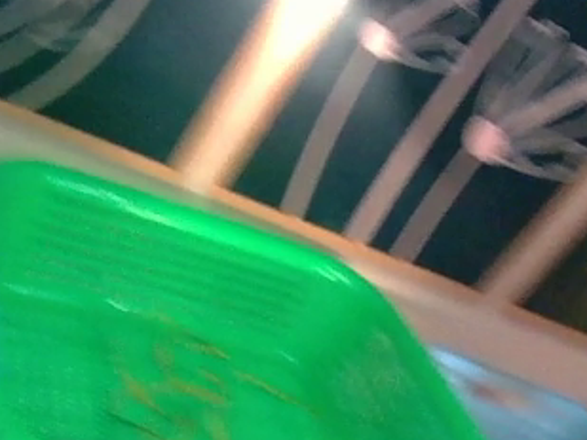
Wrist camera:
Find the distance between the spot at column 221, row 114 and the camera. Roughly is fine. Spell it out.

Five hundred seventy-eight millimetres

How far off is the spot at column 382, row 16 from whoever took this picture? Roughly is fine. Spell it out.

Five hundred seventy millimetres

Tell me the distance from the viewpoint to the spot at column 19, row 403. Roughly is fine. Spell it out.

Four hundred fifty-two millimetres

Find the depth of the spot at column 44, row 27. Roughly is fine. Spell it out.

Four hundred ninety-nine millimetres

Is the spot at column 502, row 380 further back in the scene than the spot at column 86, row 403? (yes/no)

Yes

